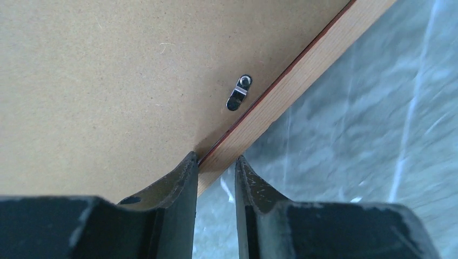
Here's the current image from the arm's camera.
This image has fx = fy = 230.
**how far sideways is the small metal clip seen at x=239, y=94 from the tool tip**
Right 1.3 centimetres.

**Forward distance along the gripper's axis, fingertips to the small metal clip seen at x=239, y=94?
Options: 2.7 centimetres | 0.8 centimetres | 1.5 centimetres | 0.4 centimetres**
2.7 centimetres

